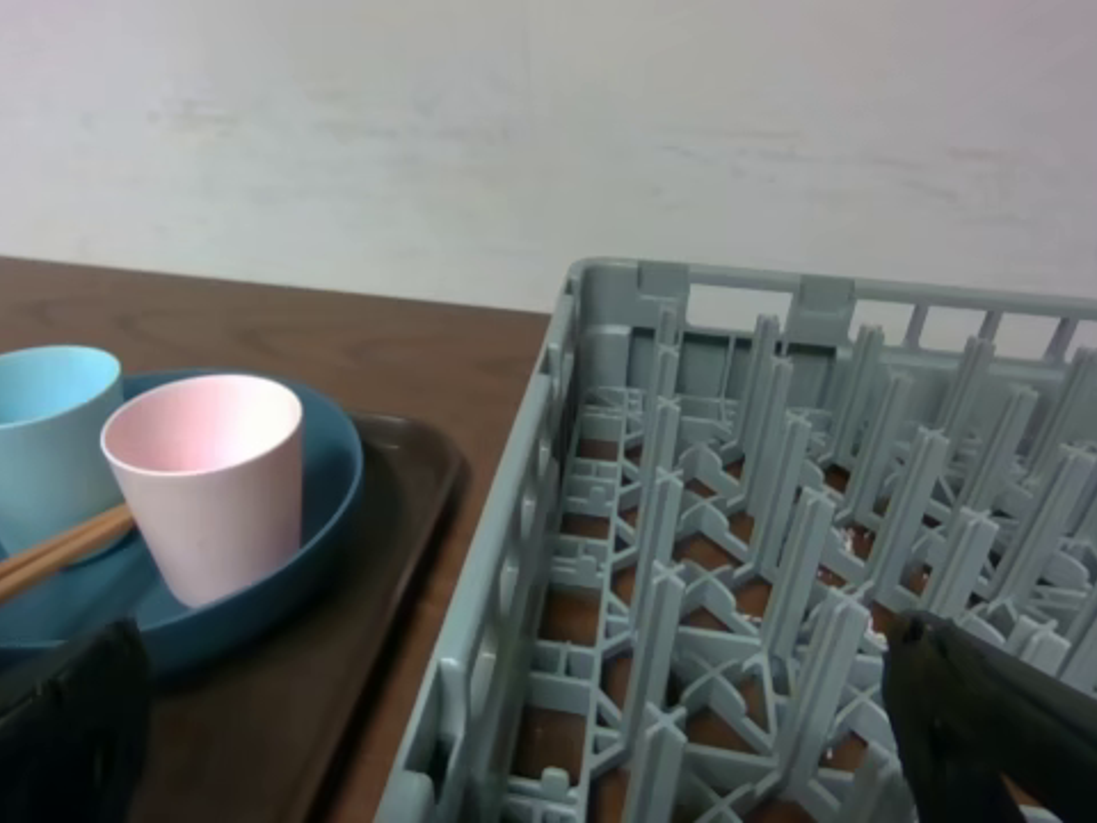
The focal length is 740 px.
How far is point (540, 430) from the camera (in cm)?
28.6
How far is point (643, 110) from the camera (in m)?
0.539
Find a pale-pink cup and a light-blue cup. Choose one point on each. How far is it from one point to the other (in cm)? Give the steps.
Pale-pink cup: pixel (204, 437), depth ≈ 32.4 cm
Light-blue cup: pixel (37, 380), depth ≈ 34.0 cm
Offset across the image ≈ 8.8 cm
Depth offset = 34.0 − 32.4 = 1.6 cm
Distance = √(offset across the image² + depth offset²) = √(8.8² + 1.6²) = 8.9 cm
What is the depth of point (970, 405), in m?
0.426
